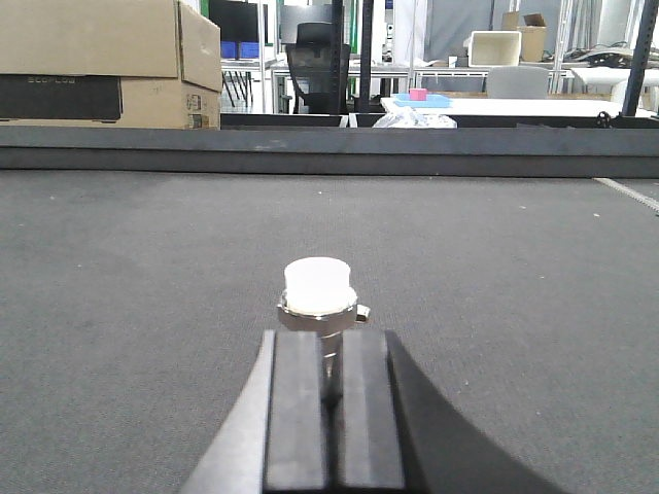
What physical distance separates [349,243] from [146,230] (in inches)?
10.44

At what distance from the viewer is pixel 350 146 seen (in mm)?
929

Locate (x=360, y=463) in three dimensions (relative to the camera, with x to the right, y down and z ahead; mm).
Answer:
(5, 34, 76)

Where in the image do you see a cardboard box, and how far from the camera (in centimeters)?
[102, 41], 89.2 centimeters

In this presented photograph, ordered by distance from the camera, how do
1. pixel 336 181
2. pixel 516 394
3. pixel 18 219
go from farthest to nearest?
pixel 336 181, pixel 18 219, pixel 516 394

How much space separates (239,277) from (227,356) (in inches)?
5.67

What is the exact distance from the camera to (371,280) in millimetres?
536

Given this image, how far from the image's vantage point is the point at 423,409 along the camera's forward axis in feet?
0.276

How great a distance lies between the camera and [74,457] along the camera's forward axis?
310 mm

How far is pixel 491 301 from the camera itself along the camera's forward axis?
0.487 metres

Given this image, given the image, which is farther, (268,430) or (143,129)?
(143,129)

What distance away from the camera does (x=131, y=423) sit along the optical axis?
1.107 feet

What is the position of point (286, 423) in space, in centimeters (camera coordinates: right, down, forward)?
(-0.7, 3.1, 8.3)

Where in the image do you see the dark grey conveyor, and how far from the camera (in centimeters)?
(134,298), 49.4 centimeters

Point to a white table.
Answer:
(495, 104)

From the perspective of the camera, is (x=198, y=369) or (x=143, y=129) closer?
(x=198, y=369)

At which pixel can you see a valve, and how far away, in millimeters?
[319,294], 292 millimeters

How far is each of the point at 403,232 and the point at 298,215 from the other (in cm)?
15.4

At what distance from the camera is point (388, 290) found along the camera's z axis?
1.678 ft

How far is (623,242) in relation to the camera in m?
0.629

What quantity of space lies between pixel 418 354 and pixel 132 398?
21.4 centimetres
